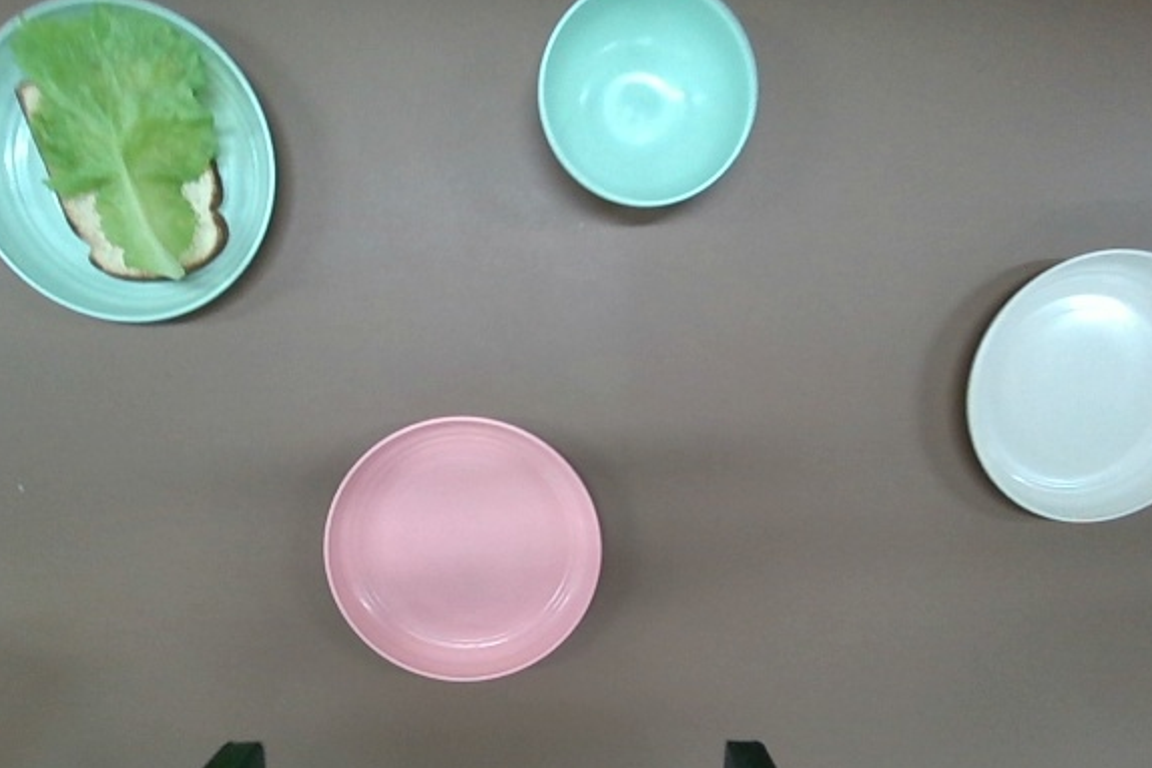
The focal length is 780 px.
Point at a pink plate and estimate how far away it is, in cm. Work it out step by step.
Pixel: (462, 548)
Edges: (324, 549), (601, 549)
Size in the image = 601 - 324 = 277 px
Actual size ≈ 19.7 cm
Depth = focal length · actual size / size in the image = 780 · 19.7 / 277 = 55.5 cm
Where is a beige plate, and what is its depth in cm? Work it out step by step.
Pixel: (1082, 386)
Edges: (1073, 257), (1073, 522)
Size in the image = 522 - 257 = 265 px
Actual size ≈ 19.1 cm
Depth = focal length · actual size / size in the image = 780 · 19.1 / 265 = 56.2 cm
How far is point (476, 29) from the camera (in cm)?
51.0
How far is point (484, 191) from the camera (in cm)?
53.1
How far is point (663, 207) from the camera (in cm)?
53.7
